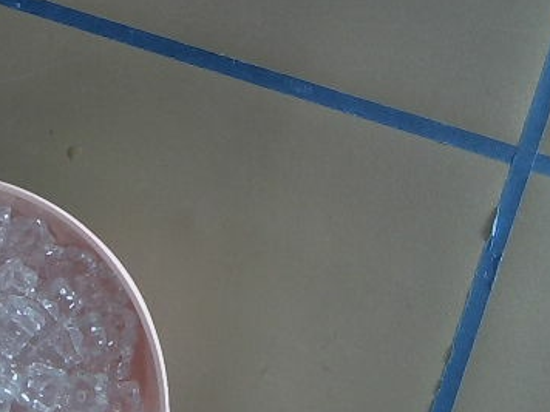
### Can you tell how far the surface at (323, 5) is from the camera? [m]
approx. 0.390 m

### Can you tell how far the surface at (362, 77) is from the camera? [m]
approx. 0.391 m

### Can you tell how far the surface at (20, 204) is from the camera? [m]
approx. 0.341 m

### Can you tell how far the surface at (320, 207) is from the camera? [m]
approx. 0.393 m

